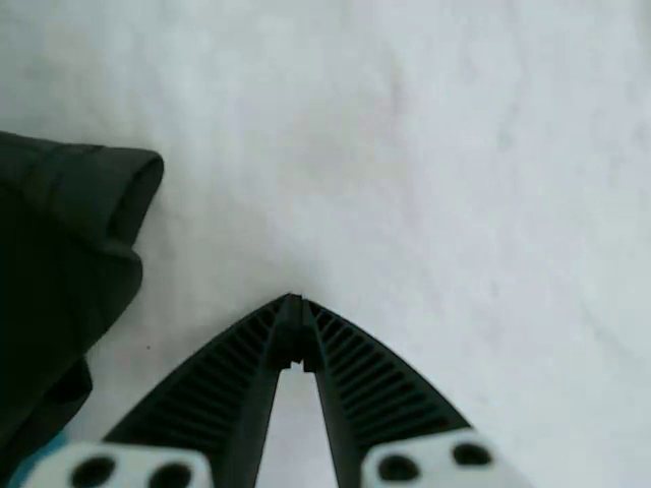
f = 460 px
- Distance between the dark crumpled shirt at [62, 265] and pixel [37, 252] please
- 0.5 cm
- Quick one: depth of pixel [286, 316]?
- 11.3 cm
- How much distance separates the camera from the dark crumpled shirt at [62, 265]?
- 9.6 cm
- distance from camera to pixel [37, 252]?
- 9.4 cm
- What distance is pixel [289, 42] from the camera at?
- 10.4 cm
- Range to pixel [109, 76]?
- 10.8 cm
